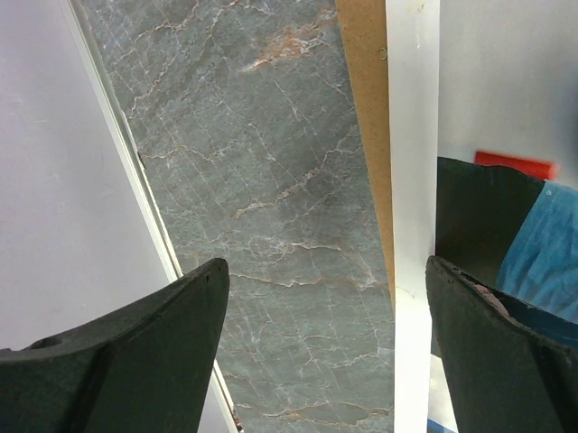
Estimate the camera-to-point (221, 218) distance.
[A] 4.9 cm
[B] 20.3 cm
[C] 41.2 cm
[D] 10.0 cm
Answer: [B] 20.3 cm
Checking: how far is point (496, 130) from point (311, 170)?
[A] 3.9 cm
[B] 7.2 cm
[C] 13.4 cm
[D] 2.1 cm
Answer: [B] 7.2 cm
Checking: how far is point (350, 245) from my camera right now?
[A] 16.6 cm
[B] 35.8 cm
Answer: [A] 16.6 cm
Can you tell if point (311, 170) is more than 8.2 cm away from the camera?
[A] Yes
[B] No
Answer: [A] Yes
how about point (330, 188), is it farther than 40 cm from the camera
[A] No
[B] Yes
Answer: [A] No
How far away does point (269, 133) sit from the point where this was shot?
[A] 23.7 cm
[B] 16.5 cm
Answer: [B] 16.5 cm
